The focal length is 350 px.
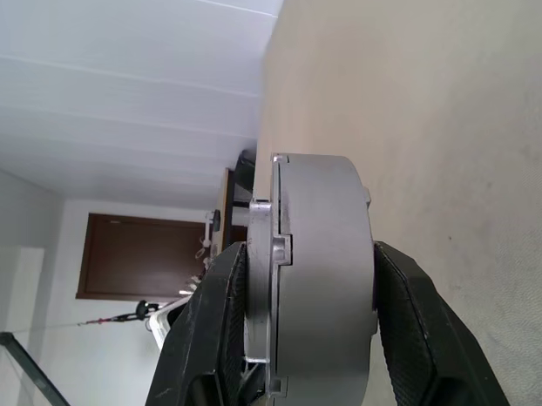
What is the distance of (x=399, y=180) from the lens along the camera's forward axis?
0.735 ft

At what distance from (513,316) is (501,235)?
0.106ft

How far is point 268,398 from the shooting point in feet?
0.281

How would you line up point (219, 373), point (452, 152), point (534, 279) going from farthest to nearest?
point (452, 152)
point (534, 279)
point (219, 373)

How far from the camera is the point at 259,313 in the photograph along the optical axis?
8.8 cm

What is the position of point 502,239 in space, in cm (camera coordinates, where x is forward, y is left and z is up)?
(14.2, -9.6, -1.5)

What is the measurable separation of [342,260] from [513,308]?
0.322 ft

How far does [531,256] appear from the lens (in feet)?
0.424

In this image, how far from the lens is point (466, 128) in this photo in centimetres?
17.0

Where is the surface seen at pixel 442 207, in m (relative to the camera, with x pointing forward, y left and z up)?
(0.179, -0.090, -0.003)

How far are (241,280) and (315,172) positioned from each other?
37mm

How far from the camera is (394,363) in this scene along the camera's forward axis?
0.078m

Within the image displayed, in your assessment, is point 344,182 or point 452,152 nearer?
point 344,182

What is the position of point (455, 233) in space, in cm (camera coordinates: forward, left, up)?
(16.8, -9.1, -1.5)

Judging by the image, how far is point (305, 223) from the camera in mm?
86

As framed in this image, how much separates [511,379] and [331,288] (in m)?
0.106

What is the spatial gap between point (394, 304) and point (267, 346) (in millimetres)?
31

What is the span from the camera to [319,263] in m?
0.082

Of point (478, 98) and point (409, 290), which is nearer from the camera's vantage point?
point (409, 290)

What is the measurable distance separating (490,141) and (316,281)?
0.124 m

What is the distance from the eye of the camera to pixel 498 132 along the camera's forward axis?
0.491ft

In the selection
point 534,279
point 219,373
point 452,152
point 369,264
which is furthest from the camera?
point 452,152
